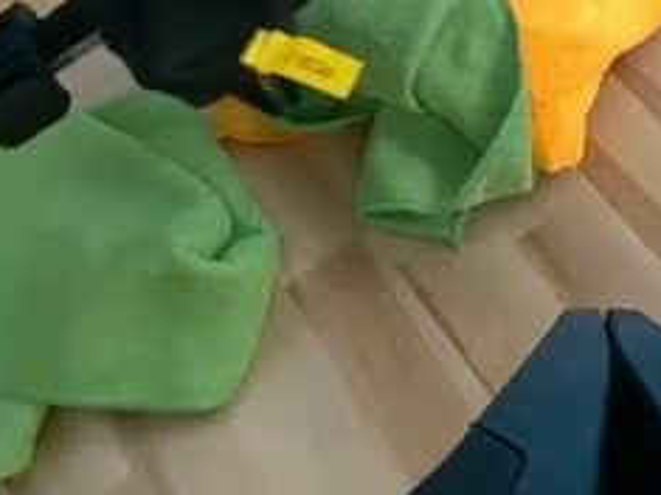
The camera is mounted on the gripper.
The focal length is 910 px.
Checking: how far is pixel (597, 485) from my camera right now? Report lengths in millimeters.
65 millimeters
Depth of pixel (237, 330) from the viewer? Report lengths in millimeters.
384 millimeters
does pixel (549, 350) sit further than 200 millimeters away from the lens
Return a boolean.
False
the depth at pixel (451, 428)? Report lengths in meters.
0.364 meters
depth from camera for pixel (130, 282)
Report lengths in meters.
0.375 meters
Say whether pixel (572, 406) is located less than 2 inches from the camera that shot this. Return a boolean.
False
